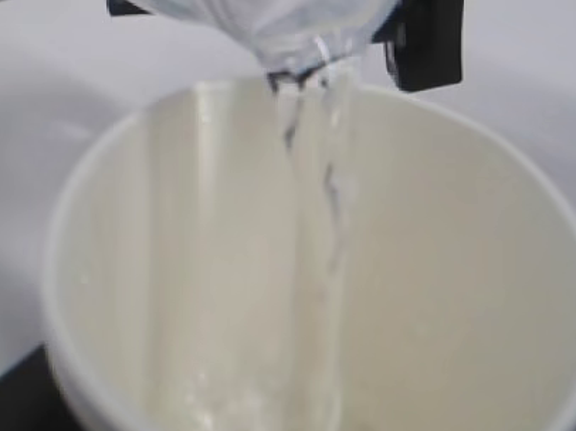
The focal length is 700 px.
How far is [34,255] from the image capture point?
0.234m

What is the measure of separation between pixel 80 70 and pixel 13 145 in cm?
7.4

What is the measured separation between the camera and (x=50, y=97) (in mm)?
319

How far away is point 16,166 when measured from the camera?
27.2cm

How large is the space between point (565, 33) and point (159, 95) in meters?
0.313

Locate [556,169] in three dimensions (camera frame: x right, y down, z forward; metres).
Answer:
(0.126, -0.022, 0.326)

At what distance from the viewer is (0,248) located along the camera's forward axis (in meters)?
0.234

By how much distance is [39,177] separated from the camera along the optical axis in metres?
0.268

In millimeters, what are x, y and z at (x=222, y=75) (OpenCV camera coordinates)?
(-35, -73, 360)

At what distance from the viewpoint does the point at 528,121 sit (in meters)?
0.365

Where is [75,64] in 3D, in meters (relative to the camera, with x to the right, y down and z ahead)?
(-0.107, -0.076, 0.349)

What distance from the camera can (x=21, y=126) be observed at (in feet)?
0.970

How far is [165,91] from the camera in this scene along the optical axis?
336 millimetres

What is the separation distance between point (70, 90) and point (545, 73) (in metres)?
0.280

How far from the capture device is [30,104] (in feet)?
1.021
